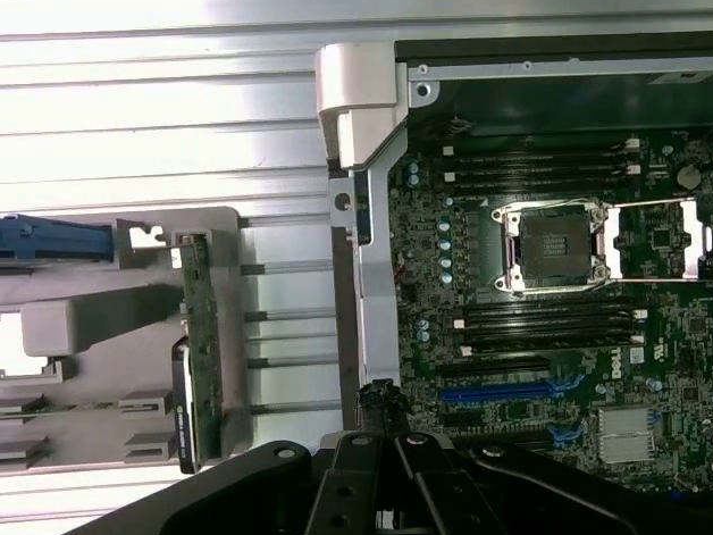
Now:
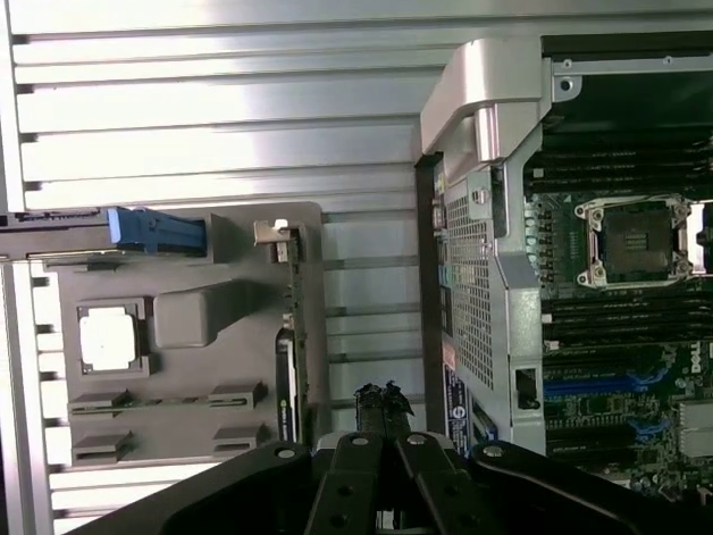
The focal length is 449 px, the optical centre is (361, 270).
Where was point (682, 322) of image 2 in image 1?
[602, 327]
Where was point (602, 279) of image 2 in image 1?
[519, 284]
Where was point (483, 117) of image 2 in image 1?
[341, 123]
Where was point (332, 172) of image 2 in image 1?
[249, 176]
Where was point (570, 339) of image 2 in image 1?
[484, 344]
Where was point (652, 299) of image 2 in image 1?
[571, 304]
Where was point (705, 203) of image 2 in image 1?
[621, 208]
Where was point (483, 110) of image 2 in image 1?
[341, 116]
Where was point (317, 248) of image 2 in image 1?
[233, 253]
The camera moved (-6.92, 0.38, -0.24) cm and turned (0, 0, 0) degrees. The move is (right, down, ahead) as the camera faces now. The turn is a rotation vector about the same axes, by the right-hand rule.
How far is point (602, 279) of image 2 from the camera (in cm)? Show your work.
In image 1: (519, 284)
Lens distortion: small
With the camera's turn undone = (519, 284) rotated by (0, 0, 0) degrees = (519, 284)
Shift in x = 519 − 602 = -83 px
Pixels from centre = 519 − 361 = 158 px
Depth = (focal length × move right − pixels from centre × move ahead) ÷ shift = (449 × (-6.92) − 158 × (-0.24)) ÷ (-83) = (-3107.08 − (-37.92)) ÷ (-83) = -3069.16 ÷ (-83) = 37.0 cm
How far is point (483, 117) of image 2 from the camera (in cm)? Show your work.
In image 1: (341, 123)
Lens distortion: small
With the camera's turn undone = (341, 123) rotated by (0, 0, 0) degrees = (341, 123)
Shift in x = 341 − 483 = -142 px
Pixels from centre = 341 − 361 = -20 px
Depth = (focal length × move right − pixels from centre × move ahead) ÷ shift = (449 × (-6.92) − (-20) × (-0.24)) ÷ (-142) = (-3107.08 − 4.8) ÷ (-142) = -3111.88 ÷ (-142) = 21.9 cm
